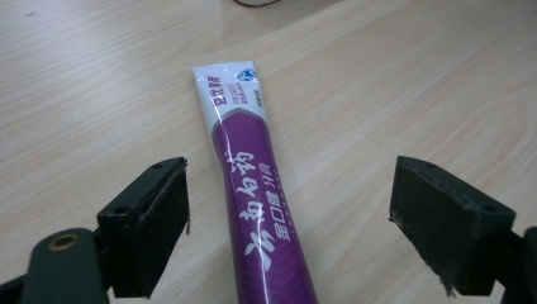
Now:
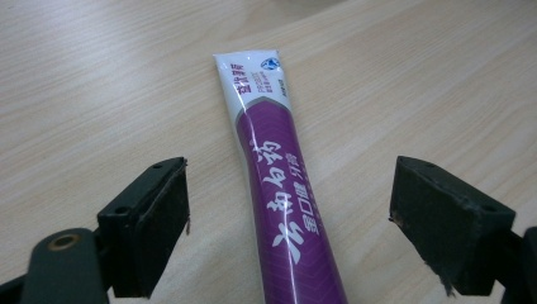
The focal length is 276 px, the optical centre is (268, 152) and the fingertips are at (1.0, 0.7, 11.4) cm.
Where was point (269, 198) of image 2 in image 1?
[241, 208]
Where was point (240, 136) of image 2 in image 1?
[215, 147]
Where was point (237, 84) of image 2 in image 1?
[213, 96]
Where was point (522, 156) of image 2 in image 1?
[489, 155]
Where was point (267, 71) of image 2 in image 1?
[243, 82]
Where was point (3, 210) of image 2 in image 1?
out of view
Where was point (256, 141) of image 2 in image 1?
[231, 152]
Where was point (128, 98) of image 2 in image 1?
[108, 113]
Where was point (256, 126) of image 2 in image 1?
[231, 137]
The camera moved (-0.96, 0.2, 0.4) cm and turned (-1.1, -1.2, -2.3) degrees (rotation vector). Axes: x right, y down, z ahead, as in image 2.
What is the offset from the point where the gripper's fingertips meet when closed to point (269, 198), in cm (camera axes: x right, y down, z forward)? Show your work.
In image 1: (241, 208)
Lens distortion: small
With the camera's turn undone = (241, 208) rotated by (1.1, 1.2, 2.3) degrees = (245, 201)
Parallax in x = 245 - 269 = -24 px
Pixels from centre = 245 - 268 = -23 px
Depth = (focal length * move right - pixels from centre * move ahead) / parallax = (276 * (-0.96) - (-23) * 0.4) / (-24) = (-264.96 - (-9.2)) / (-24) = -255.76 / (-24) = 10.7 cm
Right of the camera = (x - centre x) * depth / focal length = (269 - 268) * 10.7 / 276 = 0.0 cm
Down from the camera = (y - centre y) * depth / focal length = (198 - 152) * 10.7 / 276 = 1.8 cm
Offset = (right, down, depth) - fingertips = (0.0, 1.8, 10.7) - (1.0, 0.7, 11.4) = (-1.0, 1.1, -0.7) cm
Would the fingertips close on that exact spot? yes
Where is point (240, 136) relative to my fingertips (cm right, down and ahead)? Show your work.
In image 1: (215, 147)
Lens distortion: small
With the camera's turn undone = (215, 147) rotated by (1.1, 1.2, 2.3) degrees = (221, 140)
Parallax in x = 221 - 240 = -19 px
Pixels from centre = 221 - 268 = -47 px
Depth = (focal length * move right - pixels from centre * move ahead) / parallax = (276 * (-0.96) - (-47) * 0.4) / (-19) = (-264.96 - (-18.8)) / (-19) = -246.16 / (-19) = 13.0 cm
Right of the camera = (x - centre x) * depth / focal length = (240 - 268) * 13.0 / 276 = -1.3 cm
Down from the camera = (y - centre y) * depth / focal length = (136 - 152) * 13.0 / 276 = -0.8 cm
Offset = (right, down, depth) - fingertips = (-1.3, -0.8, 13.0) - (1.0, 0.7, 11.4) = (-2.3, -1.5, 1.6) cm
Would the fingertips close on that exact spot? no
